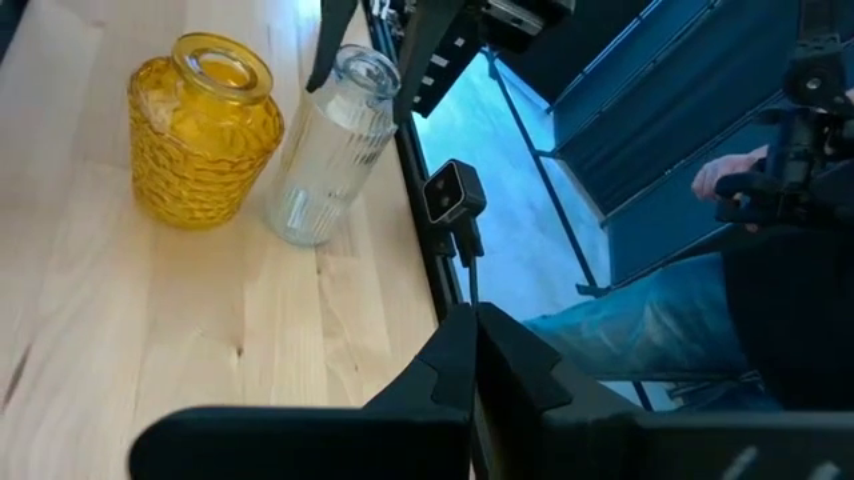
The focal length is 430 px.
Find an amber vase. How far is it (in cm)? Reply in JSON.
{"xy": [206, 118], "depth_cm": 20.8}
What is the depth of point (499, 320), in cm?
9.2
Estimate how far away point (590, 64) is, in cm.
287.5
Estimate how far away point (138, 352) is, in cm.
20.9
